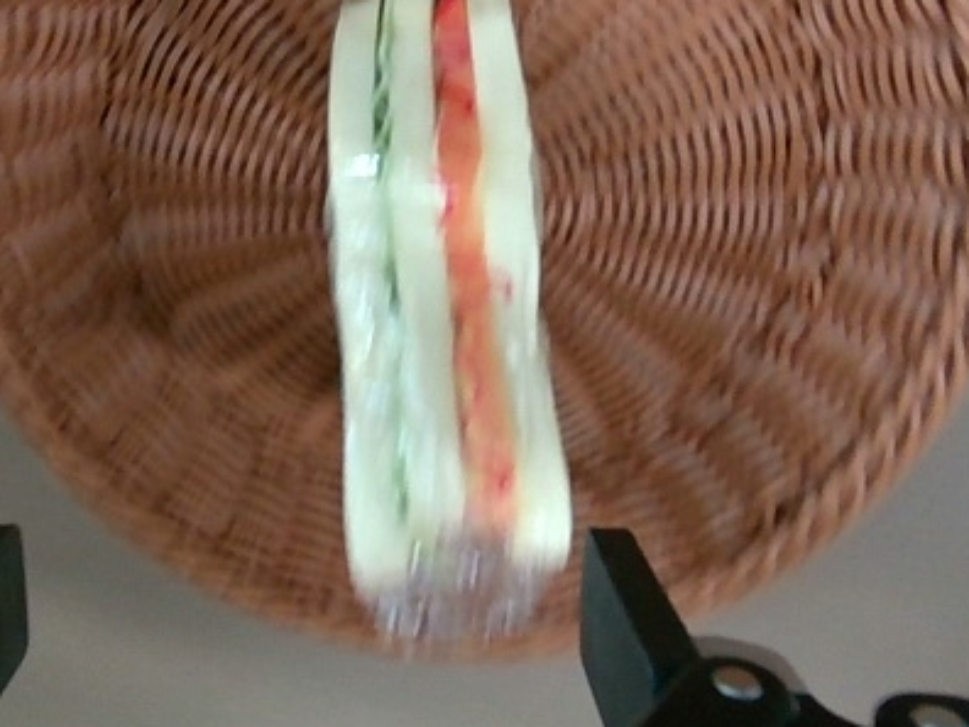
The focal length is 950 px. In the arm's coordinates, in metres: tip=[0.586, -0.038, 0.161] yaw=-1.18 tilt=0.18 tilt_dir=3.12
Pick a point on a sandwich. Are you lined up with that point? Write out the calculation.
Sandwich: at (446, 302)
Spot straight below the gripper: (344, 385)
Gap right in the picture ≈ 0.023 m
Gap up in the picture ≈ 0.017 m
Picture right, in the arm's axes = (cos(yaw), sin(yaw)) = (cos(-1.18), sin(-1.18)) = (0.381, -0.925)
Picture up, in the arm's axes = (-sin(yaw), cos(yaw)) = (0.925, 0.381)
Move = gap right × picture right + gap up × picture up = 0.023 × (0.381, -0.925) + 0.017 × (0.925, 0.381) = (0.024, -0.015) m
Goal = tip + move = (0.586, -0.038) + (0.024, -0.015) = (0.610, -0.053) m
Length of the move = √(0.024² + (-0.015)²) = 0.028 m
Lined up (within 0.02 m)? 0.028 ≥ 0.02, so no
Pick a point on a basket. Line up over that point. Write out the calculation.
Basket: at (84, 128)
Spot straight below the gripper: (344, 385)
Gap right in the picture ≈ -0.087 m
Gap up in the picture ≈ 0.040 m
Picture right, in the arm's axes = (cos(yaw), sin(yaw)) = (cos(-1.18), sin(-1.18)) = (0.381, -0.925)
Picture up, in the arm's axes = (-sin(yaw), cos(yaw)) = (0.925, 0.381)
Move = gap right × picture right + gap up × picture up = -0.087 × (0.381, -0.925) + 0.040 × (0.925, 0.381) = (0.004, 0.096) m
Goal = tip + move = (0.586, -0.038) + (0.004, 0.096) = (0.590, 0.058) m
Length of the move = √(0.004² + 0.096²) = 0.096 m
Lined up before the move (within 0.02 m)? 0.096 ≥ 0.02, so no
